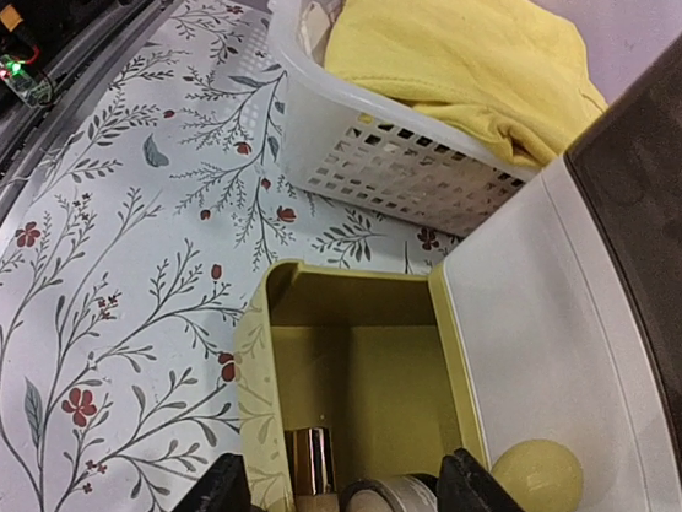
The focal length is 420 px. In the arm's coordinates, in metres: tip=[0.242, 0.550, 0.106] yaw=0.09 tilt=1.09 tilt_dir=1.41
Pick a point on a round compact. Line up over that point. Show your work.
Round compact: at (391, 511)
Where the gripper would land: (292, 481)
Error right in the picture ≈ 0.034 m
Error up in the picture ≈ -0.011 m
Picture right, in the arm's axes = (cos(yaw), sin(yaw)) = (cos(0.09), sin(0.09)) = (0.996, 0.090)
Picture up, in the arm's axes = (-sin(yaw), cos(yaw)) = (-0.090, 0.996)
Move = error right · picture right + error up · picture up = 0.034 · (0.996, 0.090) + (-0.011) · (-0.090, 0.996) = (0.035, -0.008) m
Goal = tip + move = (0.242, 0.550) + (0.035, -0.008) = (0.277, 0.542) m
Distance to move = √(0.035² + (-0.008)²) = 0.036 m
Lined up to begin with (within 0.02 m)? 0.036 ≥ 0.02, so no
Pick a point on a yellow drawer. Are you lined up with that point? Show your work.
Yellow drawer: at (348, 384)
Where the gripper would land: (292, 481)
Error right in the picture ≈ 0.043 m
Error up in the picture ≈ 0.051 m
Picture right, in the arm's axes = (cos(yaw), sin(yaw)) = (cos(0.09), sin(0.09)) = (0.996, 0.090)
Picture up, in the arm's axes = (-sin(yaw), cos(yaw)) = (-0.090, 0.996)
Move = error right · picture right + error up · picture up = 0.043 · (0.996, 0.090) + 0.051 · (-0.090, 0.996) = (0.038, 0.055) m
Goal = tip + move = (0.242, 0.550) + (0.038, 0.055) = (0.280, 0.605) m
Distance to move = √(0.038² + 0.055²) = 0.067 m
Lined up (within 0.02 m)? 0.067 ≥ 0.02, so no
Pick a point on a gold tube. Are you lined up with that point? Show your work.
Gold tube: at (309, 488)
Where the gripper would land: (292, 481)
Error right in the picture ≈ 0.017 m
Error up in the picture ≈ -0.001 m
Picture right, in the arm's axes = (cos(yaw), sin(yaw)) = (cos(0.09), sin(0.09)) = (0.996, 0.090)
Picture up, in the arm's axes = (-sin(yaw), cos(yaw)) = (-0.090, 0.996)
Move = error right · picture right + error up · picture up = 0.017 · (0.996, 0.090) + (-0.001) · (-0.090, 0.996) = (0.017, 0.001) m
Goal = tip + move = (0.242, 0.550) + (0.017, 0.001) = (0.259, 0.551) m
Distance to move = √(0.017² + 0.001²) = 0.017 m
Lined up (within 0.02 m)? 0.017 < 0.02, so yes
